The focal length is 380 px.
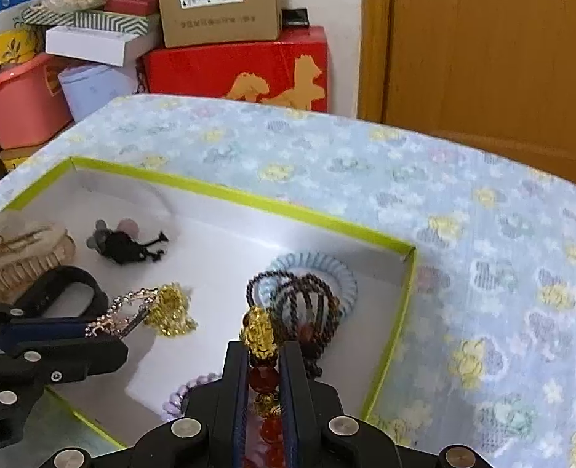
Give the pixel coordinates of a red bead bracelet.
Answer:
(262, 380)

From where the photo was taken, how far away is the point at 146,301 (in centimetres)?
18.7

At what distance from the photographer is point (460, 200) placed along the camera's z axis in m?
0.274

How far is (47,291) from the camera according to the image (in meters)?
0.195

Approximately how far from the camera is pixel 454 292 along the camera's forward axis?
0.209m

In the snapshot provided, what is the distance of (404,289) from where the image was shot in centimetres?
18.3

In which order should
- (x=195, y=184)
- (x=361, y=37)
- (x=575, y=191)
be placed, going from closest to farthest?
1. (x=195, y=184)
2. (x=575, y=191)
3. (x=361, y=37)

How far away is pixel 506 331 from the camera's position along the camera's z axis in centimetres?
18.6

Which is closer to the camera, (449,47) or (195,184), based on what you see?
(195,184)

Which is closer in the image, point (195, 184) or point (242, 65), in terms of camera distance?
point (195, 184)

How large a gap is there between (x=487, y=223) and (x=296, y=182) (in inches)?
5.87

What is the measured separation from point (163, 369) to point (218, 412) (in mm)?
109

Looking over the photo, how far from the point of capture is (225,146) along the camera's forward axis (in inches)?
13.16

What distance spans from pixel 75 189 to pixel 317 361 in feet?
0.825

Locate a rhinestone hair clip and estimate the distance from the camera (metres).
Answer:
[117, 309], 0.171 metres

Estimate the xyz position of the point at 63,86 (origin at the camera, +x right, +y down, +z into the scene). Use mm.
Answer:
(-487, -337, 684)

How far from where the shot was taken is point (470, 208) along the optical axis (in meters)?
0.266

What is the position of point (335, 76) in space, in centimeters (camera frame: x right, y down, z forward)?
(12.4, -40.3, 90.7)

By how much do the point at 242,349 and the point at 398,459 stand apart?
0.202ft
